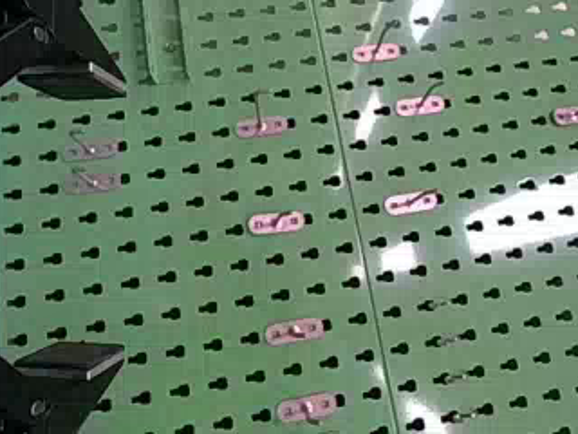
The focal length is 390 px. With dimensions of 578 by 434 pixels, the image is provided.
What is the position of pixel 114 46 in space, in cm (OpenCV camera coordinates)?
(-30.2, -29.7, 68.6)

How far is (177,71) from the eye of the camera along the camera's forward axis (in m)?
0.683

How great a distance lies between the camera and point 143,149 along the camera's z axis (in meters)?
0.652

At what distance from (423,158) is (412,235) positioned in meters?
0.136

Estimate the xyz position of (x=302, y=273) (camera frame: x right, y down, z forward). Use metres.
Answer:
(0.023, 0.091, 0.622)

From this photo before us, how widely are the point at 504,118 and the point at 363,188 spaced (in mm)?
296

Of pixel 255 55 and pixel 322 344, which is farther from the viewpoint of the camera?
pixel 255 55

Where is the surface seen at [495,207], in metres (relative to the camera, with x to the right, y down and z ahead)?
(0.357, -0.017, 0.656)

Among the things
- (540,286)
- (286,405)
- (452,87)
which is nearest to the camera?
(286,405)

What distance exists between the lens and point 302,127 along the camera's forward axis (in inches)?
26.35

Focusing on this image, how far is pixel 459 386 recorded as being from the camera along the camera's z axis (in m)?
0.599

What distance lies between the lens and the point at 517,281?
633 millimetres

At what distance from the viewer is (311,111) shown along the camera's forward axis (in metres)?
0.676

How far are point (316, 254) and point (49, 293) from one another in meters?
0.420

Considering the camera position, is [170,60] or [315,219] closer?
[315,219]

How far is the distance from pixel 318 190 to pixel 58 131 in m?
0.440

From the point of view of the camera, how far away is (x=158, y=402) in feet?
1.906

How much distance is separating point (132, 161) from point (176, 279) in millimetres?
206

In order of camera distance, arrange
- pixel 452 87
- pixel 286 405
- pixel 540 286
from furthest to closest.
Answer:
1. pixel 452 87
2. pixel 540 286
3. pixel 286 405

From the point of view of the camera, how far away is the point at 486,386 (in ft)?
1.970

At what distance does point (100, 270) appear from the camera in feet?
2.007

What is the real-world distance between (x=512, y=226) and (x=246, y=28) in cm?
58.1

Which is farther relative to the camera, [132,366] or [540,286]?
[540,286]
